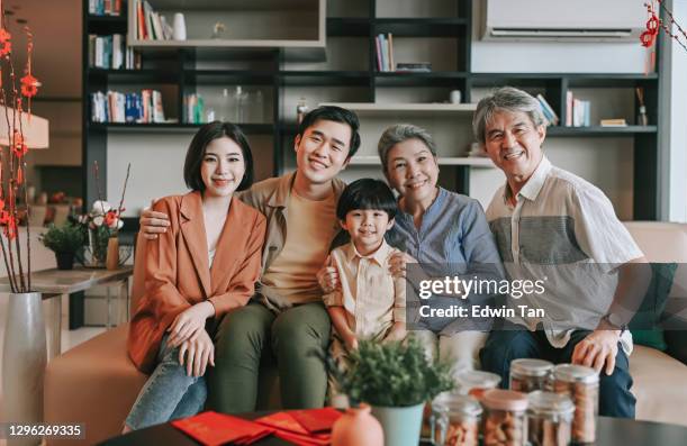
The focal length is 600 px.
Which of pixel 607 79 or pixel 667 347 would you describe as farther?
pixel 607 79

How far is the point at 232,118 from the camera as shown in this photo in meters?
4.48

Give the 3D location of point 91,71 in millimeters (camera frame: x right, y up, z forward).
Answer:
(-1783, 1074, 4243)

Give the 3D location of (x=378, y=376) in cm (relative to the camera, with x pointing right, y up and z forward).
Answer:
(6, -26, 102)

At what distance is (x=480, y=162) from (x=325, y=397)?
2748mm

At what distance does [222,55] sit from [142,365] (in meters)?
3.07

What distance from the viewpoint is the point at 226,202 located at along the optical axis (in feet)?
6.73

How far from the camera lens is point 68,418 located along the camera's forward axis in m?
1.86

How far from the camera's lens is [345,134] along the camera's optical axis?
6.98ft

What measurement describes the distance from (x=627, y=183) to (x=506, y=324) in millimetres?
3108

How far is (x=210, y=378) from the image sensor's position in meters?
1.74

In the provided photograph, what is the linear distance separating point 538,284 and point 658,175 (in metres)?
2.82

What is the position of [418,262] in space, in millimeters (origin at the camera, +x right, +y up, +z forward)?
(250, -131, 1991)

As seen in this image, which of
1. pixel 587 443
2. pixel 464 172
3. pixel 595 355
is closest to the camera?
pixel 587 443

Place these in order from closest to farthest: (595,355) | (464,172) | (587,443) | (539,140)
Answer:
(587,443), (595,355), (539,140), (464,172)

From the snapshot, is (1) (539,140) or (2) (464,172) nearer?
(1) (539,140)

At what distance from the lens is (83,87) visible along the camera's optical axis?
4.25 meters

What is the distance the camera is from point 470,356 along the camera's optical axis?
1.84 meters

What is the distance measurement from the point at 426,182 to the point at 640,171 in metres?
3.05

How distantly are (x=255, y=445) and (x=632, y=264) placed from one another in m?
1.24

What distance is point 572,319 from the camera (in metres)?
1.83

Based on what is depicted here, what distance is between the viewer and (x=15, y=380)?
77.1 inches

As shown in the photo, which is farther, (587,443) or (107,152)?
(107,152)
